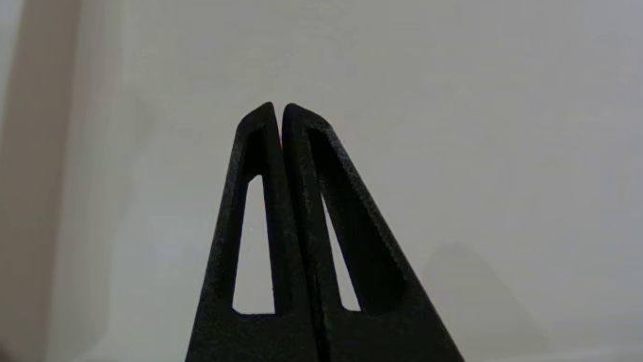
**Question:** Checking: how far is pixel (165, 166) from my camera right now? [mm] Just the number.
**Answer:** 267

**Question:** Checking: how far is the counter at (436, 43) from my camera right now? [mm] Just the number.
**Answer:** 309

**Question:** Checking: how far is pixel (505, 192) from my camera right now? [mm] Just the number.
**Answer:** 268

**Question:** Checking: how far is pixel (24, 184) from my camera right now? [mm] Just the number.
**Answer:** 219

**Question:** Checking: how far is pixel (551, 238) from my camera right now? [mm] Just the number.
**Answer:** 258

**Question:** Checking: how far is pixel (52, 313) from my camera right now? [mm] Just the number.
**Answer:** 230

